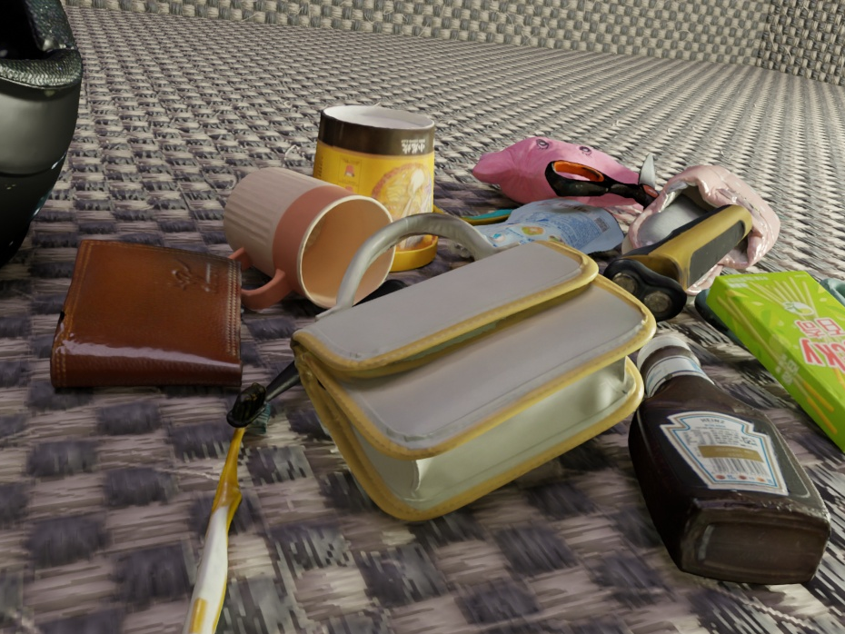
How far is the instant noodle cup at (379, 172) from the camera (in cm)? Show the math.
Edge pixels: (391, 108), (392, 272)
True span across the view ≈ 13.8 cm
Span in the image = √((392 - 391)² + (272 - 108)²) = 164 px
Focal length ≈ 830 px
Depth = focal length · true span / span in the image = 830 · 13.8 / 164 = 69.8 cm
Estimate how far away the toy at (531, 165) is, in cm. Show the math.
Edge pixels: (473, 167), (638, 176)
True span across the view ≈ 17.6 cm
Span in the image = √((638 - 473)² + (176 - 167)²) = 165 px
Depth = focal length · true span / span in the image = 830 · 17.6 / 165 = 88.5 cm
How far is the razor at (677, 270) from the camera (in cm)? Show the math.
Edge pixels: (740, 206), (649, 309)
True span across the view ≈ 10.6 cm
Span in the image = √((740 - 649)² + (309 - 206)²) = 137 px
Depth = focal length · true span / span in the image = 830 · 10.6 / 137 = 64.2 cm
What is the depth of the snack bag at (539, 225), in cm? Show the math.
Edge pixels: (475, 226), (624, 238)
True span across the view ≈ 13.2 cm
Span in the image = √((624 - 475)² + (238 - 226)²) = 149 px
Depth = focal length · true span / span in the image = 830 · 13.2 / 149 = 73.5 cm
